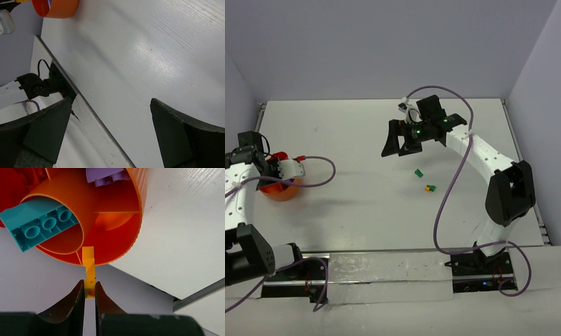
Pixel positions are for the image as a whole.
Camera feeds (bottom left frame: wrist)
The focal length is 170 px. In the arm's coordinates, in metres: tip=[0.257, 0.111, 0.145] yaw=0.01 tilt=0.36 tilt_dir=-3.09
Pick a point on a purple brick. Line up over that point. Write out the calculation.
Purple brick: at (104, 170)
Spot straight below the gripper: (124, 213)
Offset right in the image ≈ -0.009 m
Offset up in the image ≈ 0.074 m
Image right, in the arm's axes = (cos(yaw), sin(yaw)) = (cos(0.01), sin(0.01)) = (1.000, 0.010)
Image up, in the arm's axes = (-sin(yaw), cos(yaw)) = (-0.010, 1.000)
Move = offset right × image right + offset up × image up = -0.009 × (1.000, 0.010) + 0.074 × (-0.010, 1.000) = (-0.010, 0.074) m
Goal = tip + move = (0.257, 0.111) + (-0.010, 0.074) = (0.247, 0.185) m
Length of the move = √((-0.010)² + 0.074²) = 0.075 m
Lined up already (within 0.02 m)? 0.075 ≥ 0.02, so no
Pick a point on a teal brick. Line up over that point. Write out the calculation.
Teal brick: at (40, 226)
Spot straight below the gripper: (124, 213)
Offset right in the image ≈ -0.055 m
Offset up in the image ≈ 0.035 m, after correcting for the viewing angle (in raw pixels, the point is below the landing spot)
Image right, in the arm's axes = (cos(yaw), sin(yaw)) = (cos(0.01), sin(0.01)) = (1.000, 0.010)
Image up, in the arm's axes = (-sin(yaw), cos(yaw)) = (-0.010, 1.000)
Move = offset right × image right + offset up × image up = -0.055 × (1.000, 0.010) + 0.035 × (-0.010, 1.000) = (-0.055, 0.034) m
Goal = tip + move = (0.257, 0.111) + (-0.055, 0.034) = (0.202, 0.145) m
Length of the move = √((-0.055)² + 0.034²) = 0.065 m
Lined up already (within 0.02 m)? 0.065 ≥ 0.02, so no
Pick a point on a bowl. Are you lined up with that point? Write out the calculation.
Bowl: at (119, 233)
Spot straight below the gripper: (124, 213)
Offset right in the image ≈ 0.001 m
Offset up in the image ≈ -0.015 m
Image right, in the arm's axes = (cos(yaw), sin(yaw)) = (cos(0.01), sin(0.01)) = (1.000, 0.010)
Image up, in the arm's axes = (-sin(yaw), cos(yaw)) = (-0.010, 1.000)
Move = offset right × image right + offset up × image up = 0.001 × (1.000, 0.010) + (-0.015) × (-0.010, 1.000) = (0.001, -0.015) m
Goal = tip + move = (0.257, 0.111) + (0.001, -0.015) = (0.258, 0.096) m
Length of the move = √(0.001² + (-0.015)²) = 0.015 m
Lined up (within 0.02 m)? 0.015 < 0.02, so yes
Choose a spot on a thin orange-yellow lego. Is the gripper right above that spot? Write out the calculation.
Thin orange-yellow lego: at (88, 265)
Spot straight below the gripper: (124, 213)
Offset right in the image ≈ -0.003 m
Offset up in the image ≈ 0.022 m, after correcting for the viewing angle (in raw pixels, the point is below the landing spot)
Image right, in the arm's axes = (cos(yaw), sin(yaw)) = (cos(0.01), sin(0.01)) = (1.000, 0.010)
Image up, in the arm's axes = (-sin(yaw), cos(yaw)) = (-0.010, 1.000)
Move = offset right × image right + offset up × image up = -0.003 × (1.000, 0.010) + 0.022 × (-0.010, 1.000) = (-0.003, 0.022) m
Goal = tip + move = (0.257, 0.111) + (-0.003, 0.022) = (0.254, 0.133) m
Length of the move = √((-0.003)² + 0.022²) = 0.022 m
Lined up (within 0.02 m)? 0.022 ≥ 0.02, so no
